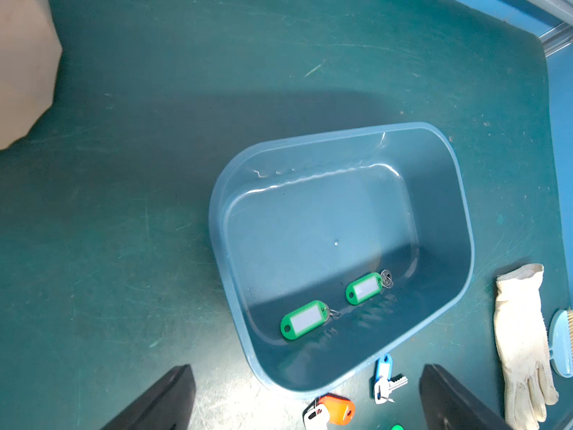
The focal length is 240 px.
the orange-red fob at [341, 406] fingertip range = 0.19 metres.
